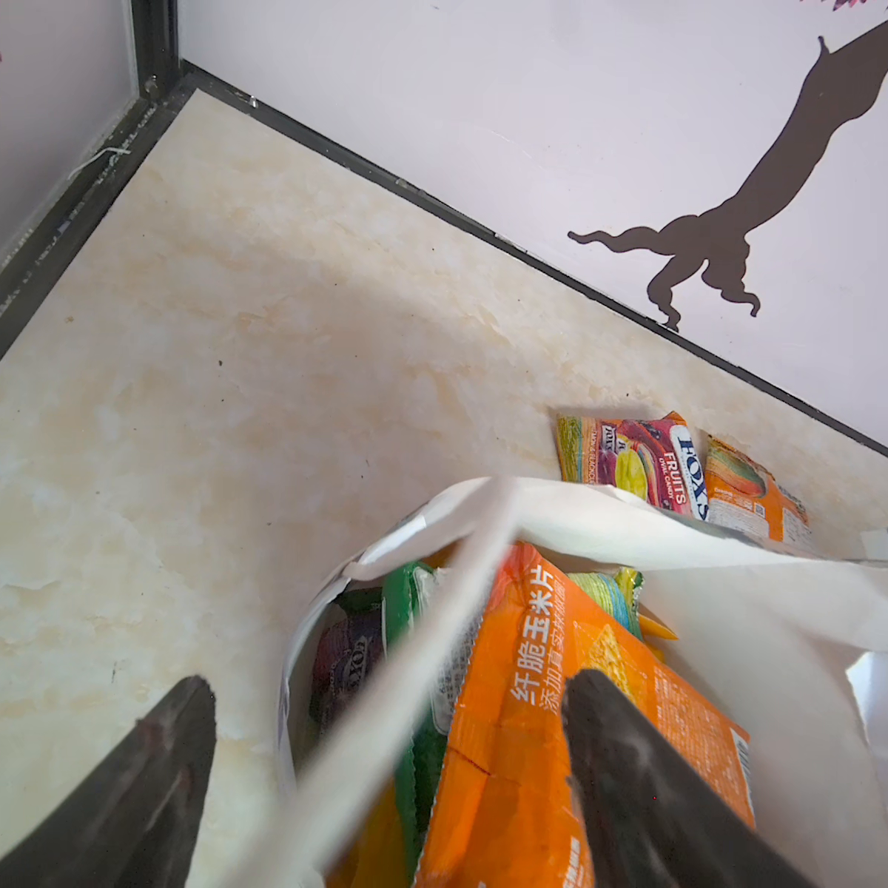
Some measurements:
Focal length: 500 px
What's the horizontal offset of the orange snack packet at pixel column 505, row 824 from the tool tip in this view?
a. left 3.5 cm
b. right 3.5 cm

b

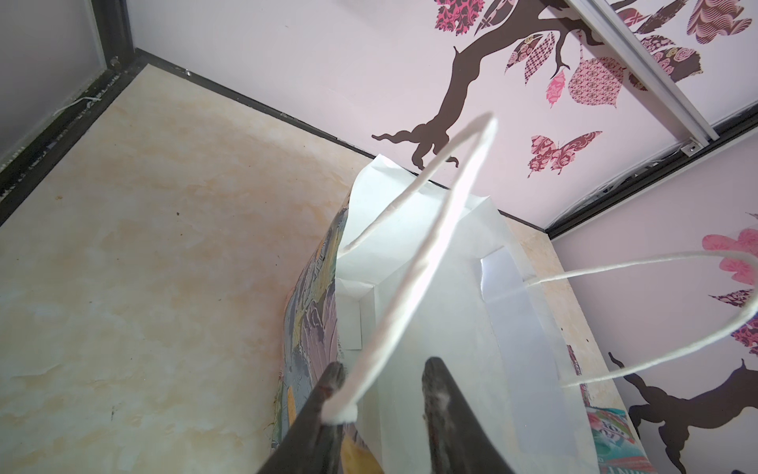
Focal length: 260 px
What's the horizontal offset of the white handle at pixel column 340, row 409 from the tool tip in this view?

Left 1.1 cm.

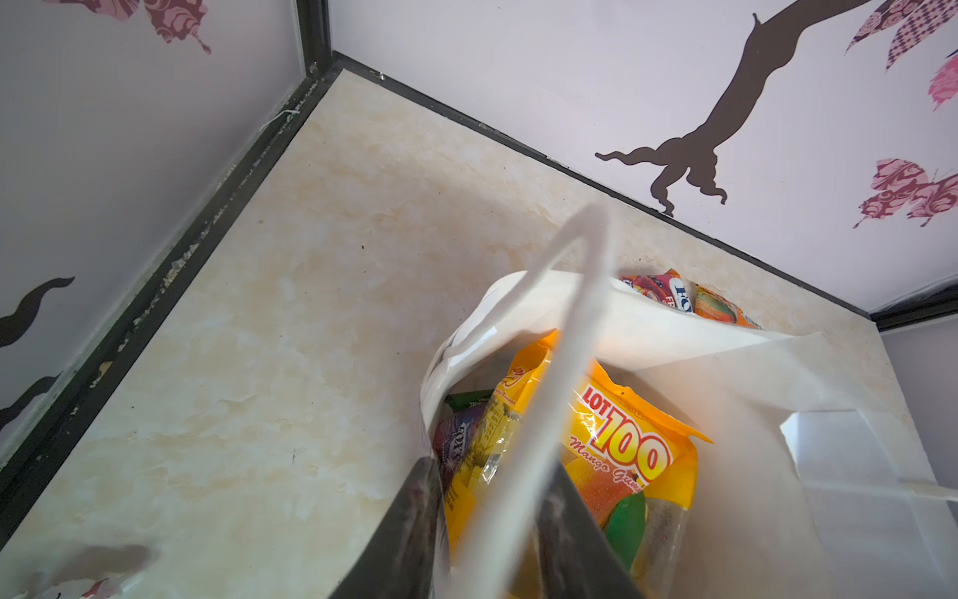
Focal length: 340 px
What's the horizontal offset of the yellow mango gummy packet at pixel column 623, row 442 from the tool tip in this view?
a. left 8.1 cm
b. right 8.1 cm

b

